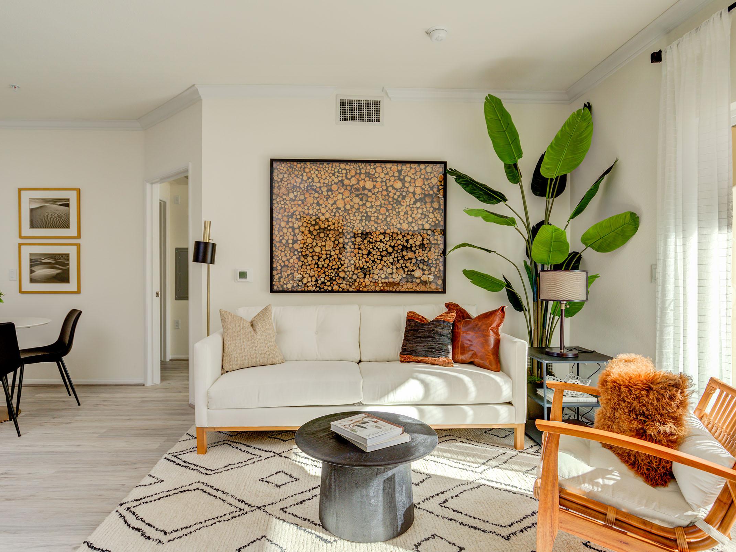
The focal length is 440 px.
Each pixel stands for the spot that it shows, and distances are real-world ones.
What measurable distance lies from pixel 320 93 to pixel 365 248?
1339 millimetres

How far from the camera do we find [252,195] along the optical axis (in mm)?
3663

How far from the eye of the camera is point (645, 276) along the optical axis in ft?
9.51

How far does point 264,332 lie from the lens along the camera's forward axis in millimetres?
3042

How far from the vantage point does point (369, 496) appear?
1.78 metres

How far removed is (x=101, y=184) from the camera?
14.1 ft

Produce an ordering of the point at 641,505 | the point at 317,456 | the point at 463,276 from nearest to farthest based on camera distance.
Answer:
the point at 641,505 < the point at 317,456 < the point at 463,276

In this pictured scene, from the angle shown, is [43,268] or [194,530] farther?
[43,268]

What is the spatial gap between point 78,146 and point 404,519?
14.8 feet

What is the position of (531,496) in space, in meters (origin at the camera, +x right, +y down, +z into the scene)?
(0.80, 1.09, 2.19)

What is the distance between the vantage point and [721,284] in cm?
224

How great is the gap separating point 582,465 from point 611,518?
20 cm

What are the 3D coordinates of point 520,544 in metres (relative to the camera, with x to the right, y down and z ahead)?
(0.61, 1.08, 1.79)

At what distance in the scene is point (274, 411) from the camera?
2.65m

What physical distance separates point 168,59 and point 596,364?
3.87 meters

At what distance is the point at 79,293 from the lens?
4.32 metres

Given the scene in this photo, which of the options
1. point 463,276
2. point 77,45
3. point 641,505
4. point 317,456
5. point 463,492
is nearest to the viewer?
point 641,505

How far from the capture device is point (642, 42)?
9.46ft

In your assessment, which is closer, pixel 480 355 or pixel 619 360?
pixel 619 360

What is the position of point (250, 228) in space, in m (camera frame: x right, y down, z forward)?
(-0.98, -0.40, 3.66)

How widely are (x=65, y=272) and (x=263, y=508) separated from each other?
141 inches

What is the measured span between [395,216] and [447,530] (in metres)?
2.39

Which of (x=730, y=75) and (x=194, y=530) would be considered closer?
(x=194, y=530)
